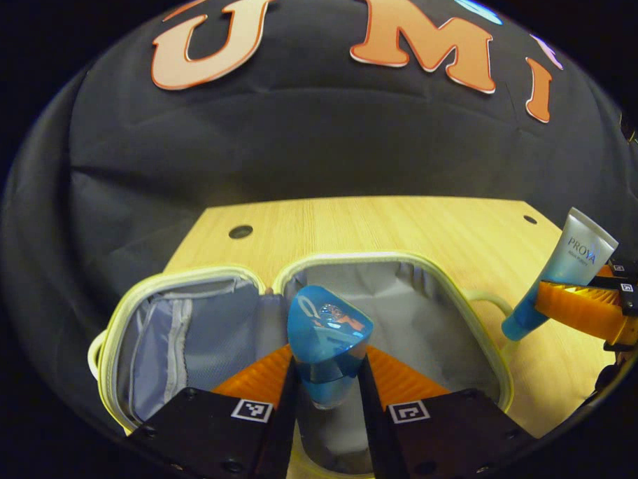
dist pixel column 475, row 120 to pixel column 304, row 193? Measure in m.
~0.508 m
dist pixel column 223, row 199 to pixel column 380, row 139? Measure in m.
~0.421 m
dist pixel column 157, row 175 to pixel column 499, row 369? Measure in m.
~0.743 m
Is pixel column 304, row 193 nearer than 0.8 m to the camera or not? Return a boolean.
true
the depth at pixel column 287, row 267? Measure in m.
~0.281 m
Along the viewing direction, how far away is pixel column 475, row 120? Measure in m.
~0.385 m
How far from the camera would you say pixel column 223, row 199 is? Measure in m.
~0.542 m
